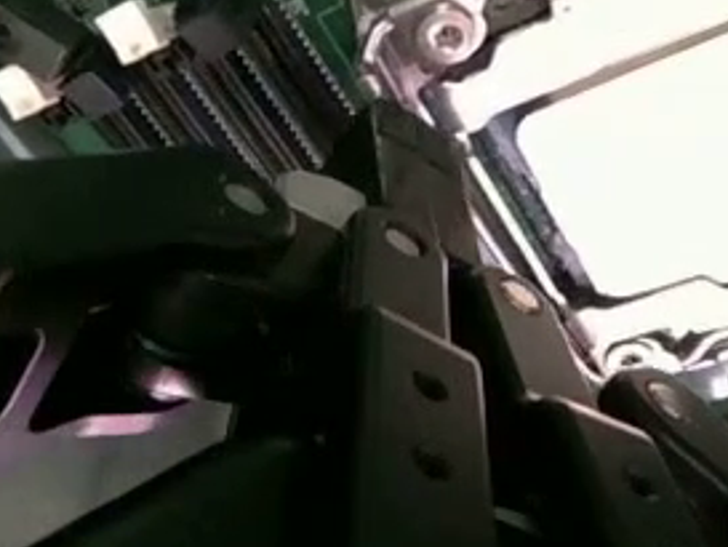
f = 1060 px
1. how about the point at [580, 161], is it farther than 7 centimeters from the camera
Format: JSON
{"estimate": true}
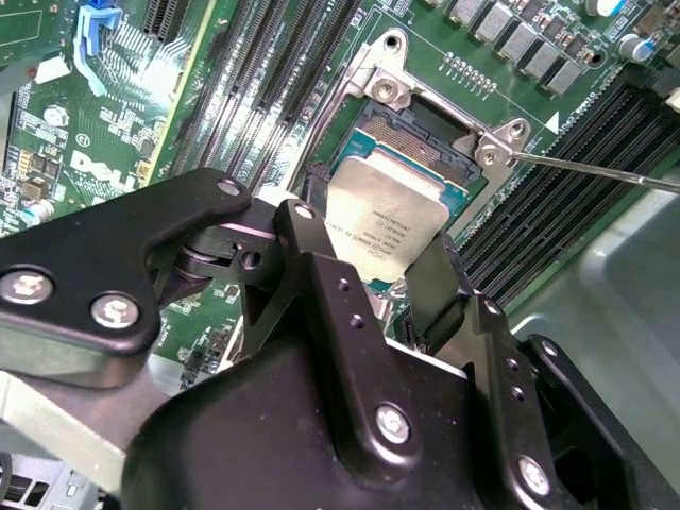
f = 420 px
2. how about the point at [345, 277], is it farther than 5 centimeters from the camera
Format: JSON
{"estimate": true}
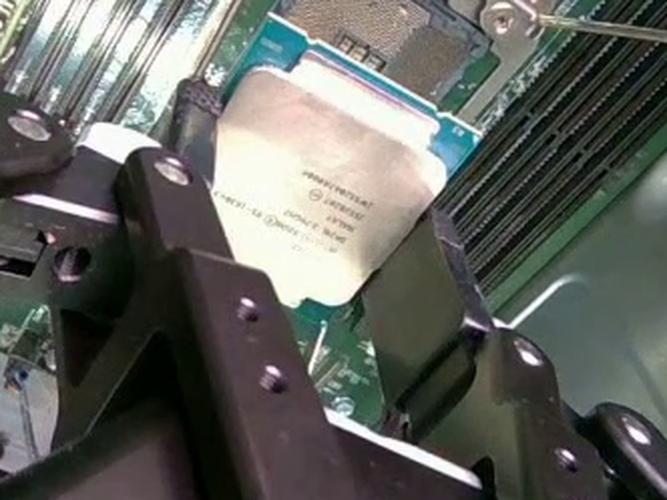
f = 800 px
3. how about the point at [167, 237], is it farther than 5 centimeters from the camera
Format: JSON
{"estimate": true}
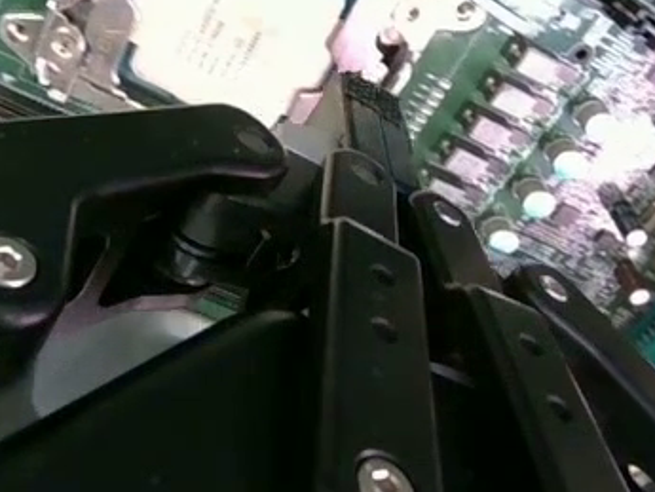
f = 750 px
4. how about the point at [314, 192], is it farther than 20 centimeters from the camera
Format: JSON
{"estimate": false}
